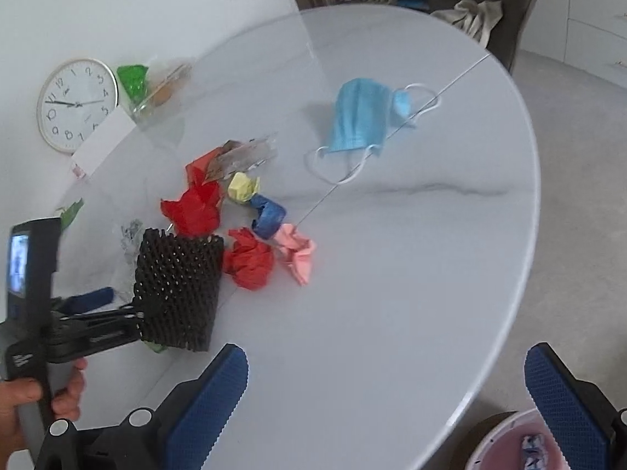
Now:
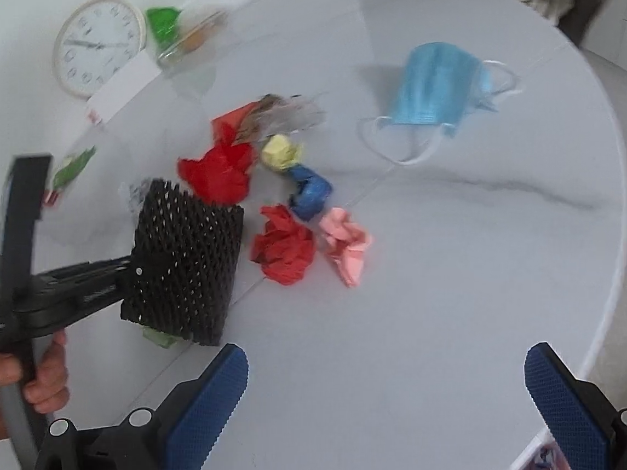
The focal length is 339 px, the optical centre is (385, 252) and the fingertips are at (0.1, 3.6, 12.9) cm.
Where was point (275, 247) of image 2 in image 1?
[240, 258]
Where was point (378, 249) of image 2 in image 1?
[323, 253]
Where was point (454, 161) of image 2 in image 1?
[381, 175]
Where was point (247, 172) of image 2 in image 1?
[217, 205]
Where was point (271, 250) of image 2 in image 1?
[237, 261]
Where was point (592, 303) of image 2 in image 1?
[506, 275]
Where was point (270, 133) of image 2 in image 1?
[232, 171]
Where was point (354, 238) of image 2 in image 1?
[302, 246]
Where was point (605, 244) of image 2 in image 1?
[517, 223]
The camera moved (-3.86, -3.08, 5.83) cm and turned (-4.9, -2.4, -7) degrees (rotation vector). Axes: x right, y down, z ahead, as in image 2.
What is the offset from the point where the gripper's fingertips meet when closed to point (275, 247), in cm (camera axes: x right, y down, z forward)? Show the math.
Same point in image 1: (240, 258)
Lens distortion: small
With the camera's turn undone = (240, 258) rotated by (4.9, 2.4, 7) degrees = (258, 213)
Parallax in y = 213 − 247 = -34 px
Pixels from centre = 213 − 252 = -39 px
Depth = (focal length × move down − pixels from centre × move ahead) / parallax = (339 × (-3.08) − (-39) × 5.83) / (-34) = (-1044.12 − (-227.37)) / (-34) = -816.75 / (-34) = 24.0 cm
Right of the camera ≈ -8.1 cm
Down from the camera ≈ -0.4 cm
Offset = (right, down, depth) − fingertips = (-8.1, -0.4, 24.0) − (0.1, 3.6, 12.9) = (-8.2, -4.0, 11.1) cm
Is that point where the fingertips would close? no
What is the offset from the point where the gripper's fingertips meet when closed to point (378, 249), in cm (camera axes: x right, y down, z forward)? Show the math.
Same point in image 1: (323, 253)
Lens distortion: small
With the camera's turn undone = (323, 253) rotated by (4.9, 2.4, 7) degrees = (339, 217)
Parallax in x = 339 − 378 = -39 px
Pixels from centre = 339 − 385 = -46 px
Depth = (focal length × move right − pixels from centre × move ahead) / parallax = (339 × (-3.86) − (-46) × 5.83) / (-39) = (-1308.54 − (-268.18)) / (-39) = -1040.36 / (-39) = 26.7 cm
Right of the camera = (x − centre x) × depth / focal length = (378 − 385) × 26.7 / 339 = -0.6 cm
Down from the camera = (y − centre y) × depth / focal length = (249 − 252) × 26.7 / 339 = -0.2 cm
Offset = (right, down, depth) − fingertips = (-0.6, -0.2, 26.7) − (0.1, 3.6, 12.9) = (-0.7, -3.8, 13.8) cm
Is that point where the fingertips would close? no
